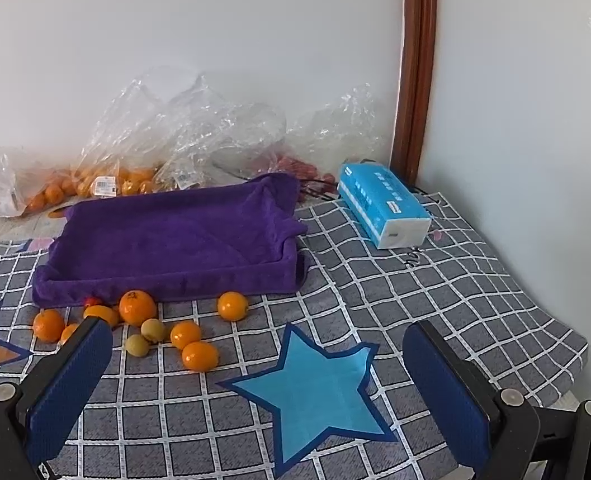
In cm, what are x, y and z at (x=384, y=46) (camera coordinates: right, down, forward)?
(20.4, -41.3, 64.7)

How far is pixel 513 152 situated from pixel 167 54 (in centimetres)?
64.7

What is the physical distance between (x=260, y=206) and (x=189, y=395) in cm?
32.6

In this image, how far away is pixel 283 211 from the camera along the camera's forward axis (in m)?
0.508

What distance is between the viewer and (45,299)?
355 millimetres

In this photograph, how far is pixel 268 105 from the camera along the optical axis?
65.6cm

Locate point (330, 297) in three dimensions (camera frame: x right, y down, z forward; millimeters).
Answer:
(42, 68, 406)

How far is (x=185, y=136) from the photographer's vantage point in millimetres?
570

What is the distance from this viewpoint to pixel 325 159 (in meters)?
0.661

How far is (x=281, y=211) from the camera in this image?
502mm

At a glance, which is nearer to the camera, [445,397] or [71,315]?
[445,397]

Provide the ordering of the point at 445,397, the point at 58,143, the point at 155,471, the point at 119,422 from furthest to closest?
the point at 58,143 > the point at 119,422 > the point at 155,471 > the point at 445,397

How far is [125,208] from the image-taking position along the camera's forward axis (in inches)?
20.40

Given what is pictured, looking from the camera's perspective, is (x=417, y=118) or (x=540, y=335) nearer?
(x=540, y=335)

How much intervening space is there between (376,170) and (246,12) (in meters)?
0.385

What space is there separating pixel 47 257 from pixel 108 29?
17.17 inches

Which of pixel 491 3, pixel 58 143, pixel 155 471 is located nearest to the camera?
pixel 155 471

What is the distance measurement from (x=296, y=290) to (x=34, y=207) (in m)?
0.524

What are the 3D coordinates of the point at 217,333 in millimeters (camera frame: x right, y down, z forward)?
(-85, 105, 367)

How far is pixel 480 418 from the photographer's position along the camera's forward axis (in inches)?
2.59

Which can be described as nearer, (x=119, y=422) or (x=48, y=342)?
(x=119, y=422)

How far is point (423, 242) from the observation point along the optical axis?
51.8 cm

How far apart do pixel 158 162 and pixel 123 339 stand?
0.376 m
